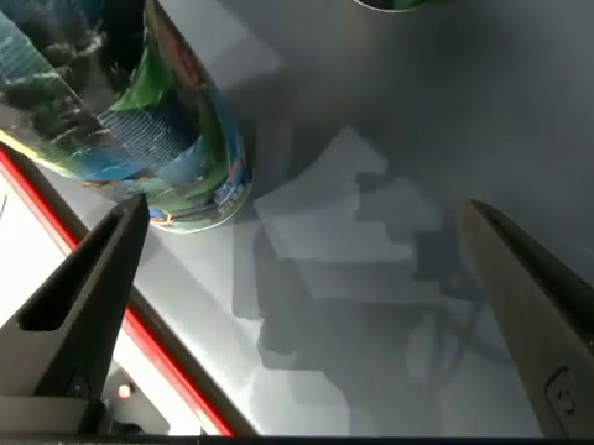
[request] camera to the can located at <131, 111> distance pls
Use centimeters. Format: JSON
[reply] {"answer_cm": 8.1}
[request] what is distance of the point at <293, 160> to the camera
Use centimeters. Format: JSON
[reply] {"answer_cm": 22.9}
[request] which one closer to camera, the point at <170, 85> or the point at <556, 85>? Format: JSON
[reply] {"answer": "point at <170, 85>"}
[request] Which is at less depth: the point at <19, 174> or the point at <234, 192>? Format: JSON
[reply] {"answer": "point at <234, 192>"}
